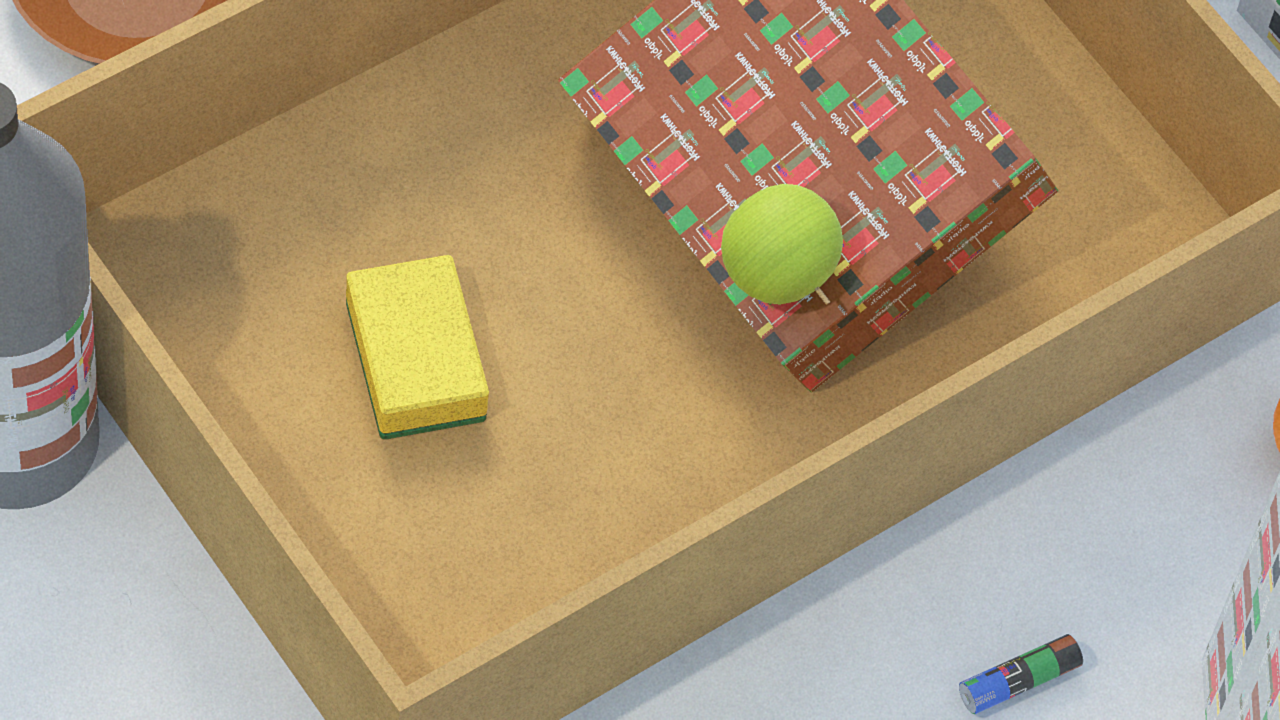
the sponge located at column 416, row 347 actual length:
0.09 m
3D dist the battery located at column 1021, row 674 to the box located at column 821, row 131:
0.31 m
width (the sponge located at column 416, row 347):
0.06 m
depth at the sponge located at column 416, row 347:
2.30 m
